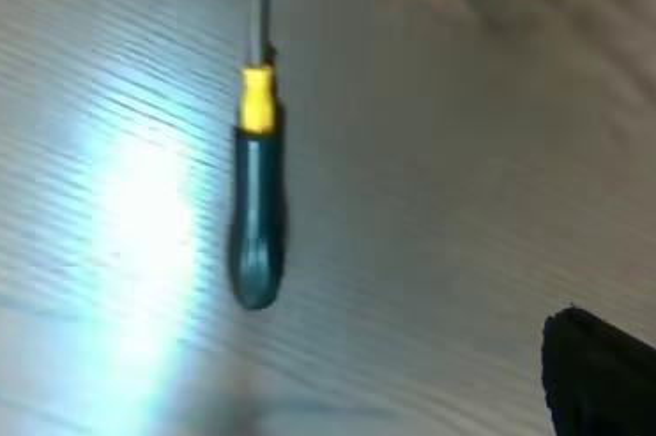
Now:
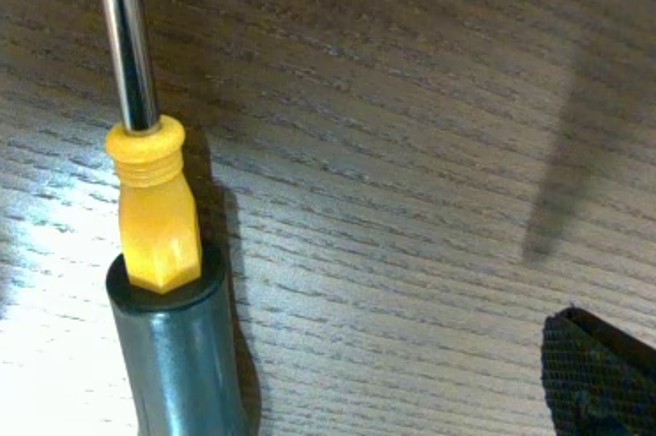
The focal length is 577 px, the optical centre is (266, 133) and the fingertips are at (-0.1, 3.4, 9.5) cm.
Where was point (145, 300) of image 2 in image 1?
[249, 136]
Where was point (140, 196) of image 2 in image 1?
[252, 91]
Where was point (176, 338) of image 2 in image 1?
[260, 154]
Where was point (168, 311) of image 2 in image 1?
[258, 140]
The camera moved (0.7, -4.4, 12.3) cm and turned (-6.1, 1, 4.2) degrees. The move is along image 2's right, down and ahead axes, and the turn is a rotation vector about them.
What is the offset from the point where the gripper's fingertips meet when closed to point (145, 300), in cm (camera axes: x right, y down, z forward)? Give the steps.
Same point in image 1: (249, 136)
Lens distortion: small
With the camera's turn undone = (249, 136) rotated by (6.1, -1, -4.2) degrees = (237, 76)
Disparity in y = 76 - 300 = -224 px
Pixels from centre = 76 - 133 = -57 px
Depth = (focal length * move down - pixels from centre * move ahead) / disparity = (577 * (-4.4) - (-57) * 12.3) / (-224) = (-2538.8 - (-701.1)) / (-224) = -1837.7 / (-224) = 8.2 cm
Right of the camera = (x - centre x) * depth / focal length = (145 - 266) * 8.2 / 577 = -1.7 cm
Down from the camera = (y - centre y) * depth / focal length = (300 - 133) * 8.2 / 577 = 2.4 cm
From the fingertips = (right, down, depth) - fingertips = (-1.7, 2.4, 8.2) - (-0.1, 3.4, 9.5) = (-1.6, -1.0, -1.3) cm
Between the fingers? maybe
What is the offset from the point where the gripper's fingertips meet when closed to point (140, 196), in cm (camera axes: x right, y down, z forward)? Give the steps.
Same point in image 1: (252, 91)
Lens distortion: small
With the camera's turn undone = (252, 91) rotated by (6.1, -1, -4.2) degrees = (236, 30)
Disparity in y = 30 - 196 = -166 px
Pixels from centre = 30 - 133 = -103 px
Depth = (focal length * move down - pixels from centre * move ahead) / disparity = (577 * (-4.4) - (-103) * 12.3) / (-166) = (-2538.8 - (-1266.9)) / (-166) = -1271.9 / (-166) = 7.7 cm
Right of the camera = (x - centre x) * depth / focal length = (140 - 266) * 7.7 / 577 = -1.7 cm
Down from the camera = (y - centre y) * depth / focal length = (196 - 133) * 7.7 / 577 = 0.8 cm
From the fingertips = (right, down, depth) - fingertips = (-1.7, 0.8, 7.7) - (-0.1, 3.4, 9.5) = (-1.6, -2.6, -1.8) cm
Between the fingers? no
